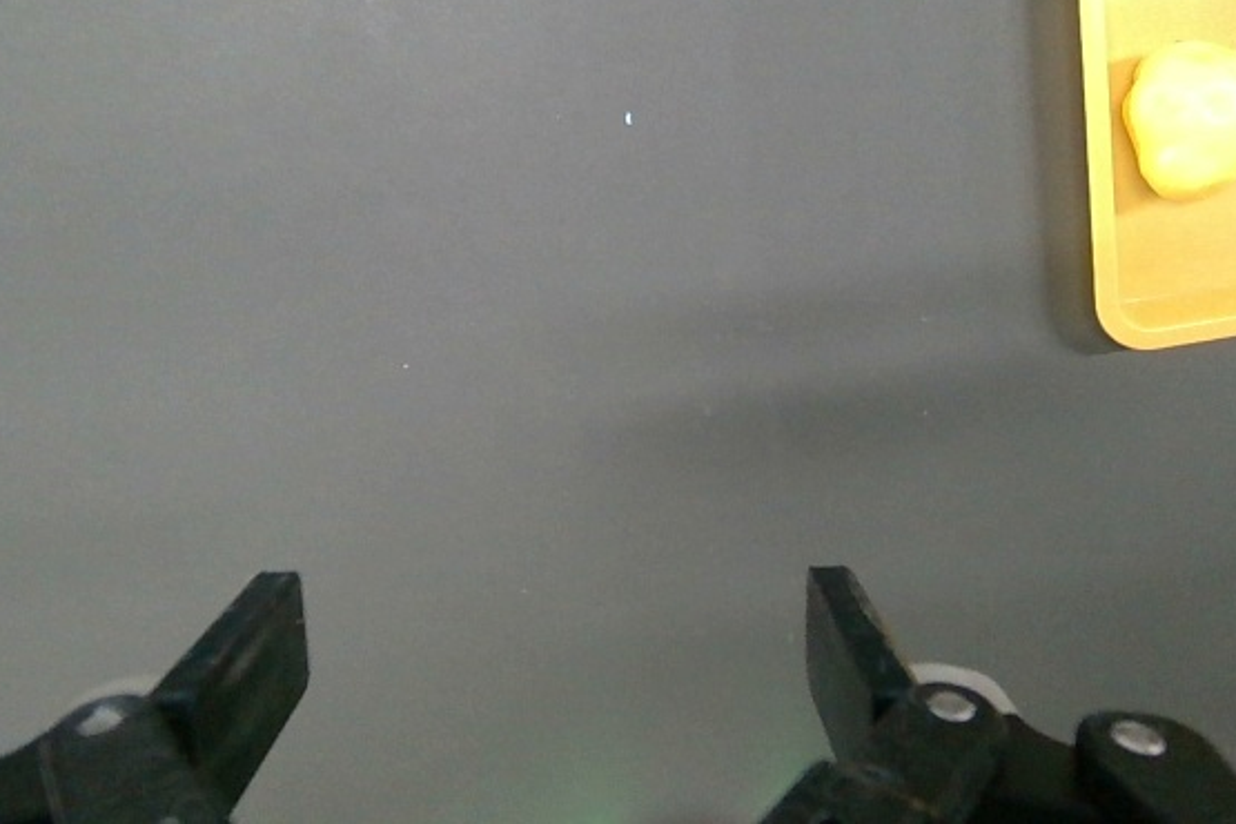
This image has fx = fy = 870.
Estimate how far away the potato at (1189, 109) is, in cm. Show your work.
Physical span ≈ 8.8 cm
Endpoints: (1172, 46), (1211, 190)
Span in pixels = √((1211 - 1172)² + (190 - 46)²) = 149 px
Distance = focal length × physical span / span in pixels = 870 × 8.8 / 149 = 51.4 cm
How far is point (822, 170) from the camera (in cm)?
54.4
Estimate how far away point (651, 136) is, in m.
0.54
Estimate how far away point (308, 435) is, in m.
0.58
